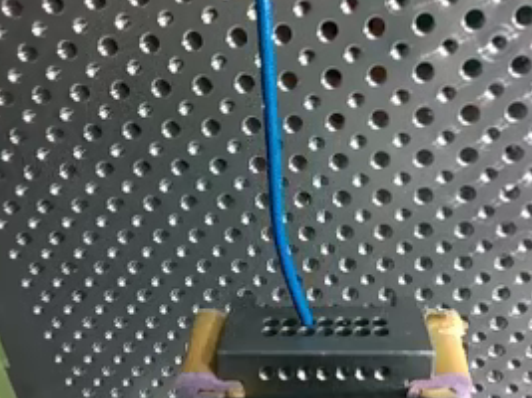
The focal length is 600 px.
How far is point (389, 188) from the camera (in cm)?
29.5
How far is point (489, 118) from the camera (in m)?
0.270
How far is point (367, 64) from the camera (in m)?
0.264
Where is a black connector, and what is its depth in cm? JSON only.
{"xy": [323, 359], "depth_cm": 11.4}
